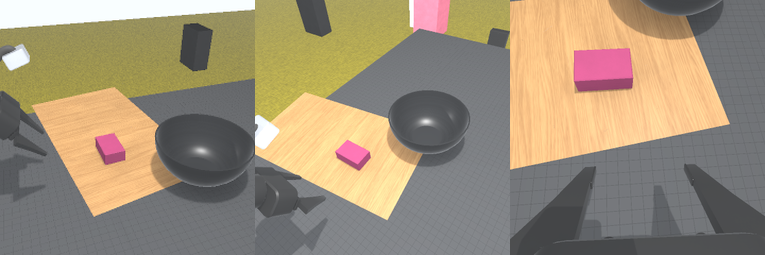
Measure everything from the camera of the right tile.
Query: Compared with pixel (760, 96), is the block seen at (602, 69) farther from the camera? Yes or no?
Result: no
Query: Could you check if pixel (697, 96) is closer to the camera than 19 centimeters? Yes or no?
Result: no
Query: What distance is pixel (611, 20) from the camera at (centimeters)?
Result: 28.7
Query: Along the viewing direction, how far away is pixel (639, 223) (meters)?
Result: 0.205
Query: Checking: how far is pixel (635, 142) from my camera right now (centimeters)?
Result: 23.1
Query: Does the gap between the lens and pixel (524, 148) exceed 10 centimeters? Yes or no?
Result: yes
